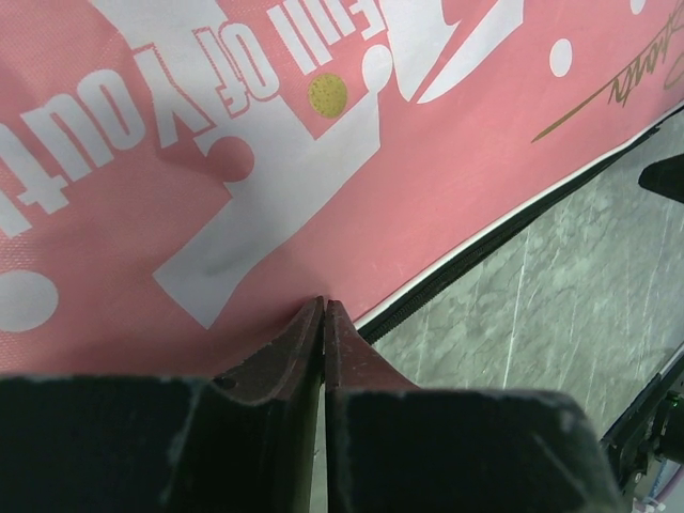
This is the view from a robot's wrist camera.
From the lens, the spot at (667, 83) is about 9.8 in away.
The spot at (283, 472) lies at a distance from the spot at (56, 343) of about 2.7 in.
The actual distance between the spot at (650, 312) and the spot at (667, 83) is close to 8.8 in.
The vector from the spot at (624, 324) to the spot at (328, 32) has a length of 14.1 in.
Of the spot at (624, 324) and the spot at (447, 283), the more distant from the viewpoint is the spot at (624, 324).
